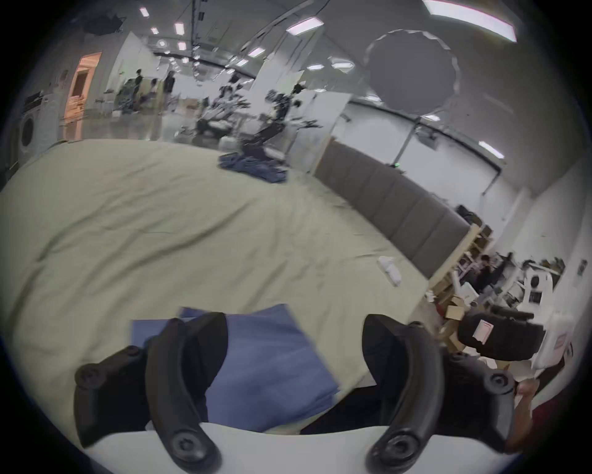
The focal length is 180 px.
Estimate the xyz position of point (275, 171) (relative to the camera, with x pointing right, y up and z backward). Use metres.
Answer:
(-0.107, 0.343, -0.862)

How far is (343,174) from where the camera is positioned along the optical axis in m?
1.139

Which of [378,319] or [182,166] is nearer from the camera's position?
[378,319]

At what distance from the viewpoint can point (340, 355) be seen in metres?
0.247

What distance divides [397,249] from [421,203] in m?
0.280

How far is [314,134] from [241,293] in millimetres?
3238

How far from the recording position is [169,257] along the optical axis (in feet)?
0.808

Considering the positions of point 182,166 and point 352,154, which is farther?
point 352,154

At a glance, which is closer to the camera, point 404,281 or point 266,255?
point 266,255

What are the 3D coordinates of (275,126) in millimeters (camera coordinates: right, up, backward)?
(-316, 1700, -2330)

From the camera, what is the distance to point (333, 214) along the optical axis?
0.802 meters

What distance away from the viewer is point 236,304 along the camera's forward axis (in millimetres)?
249

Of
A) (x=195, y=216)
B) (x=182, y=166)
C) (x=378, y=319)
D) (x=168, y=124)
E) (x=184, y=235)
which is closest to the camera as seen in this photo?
(x=378, y=319)

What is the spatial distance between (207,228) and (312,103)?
367.7cm

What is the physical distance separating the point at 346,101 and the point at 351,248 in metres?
2.850

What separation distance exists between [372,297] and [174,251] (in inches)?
18.44

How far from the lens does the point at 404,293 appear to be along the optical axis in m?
0.509

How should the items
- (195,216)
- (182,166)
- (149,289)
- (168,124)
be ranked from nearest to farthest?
(149,289) → (195,216) → (182,166) → (168,124)

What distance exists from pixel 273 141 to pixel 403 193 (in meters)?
3.969

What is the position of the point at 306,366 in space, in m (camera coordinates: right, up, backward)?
(0.015, -0.170, -0.191)

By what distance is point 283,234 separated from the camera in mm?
470

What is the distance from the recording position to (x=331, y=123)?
2470 mm

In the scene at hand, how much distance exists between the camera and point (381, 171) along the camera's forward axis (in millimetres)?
921
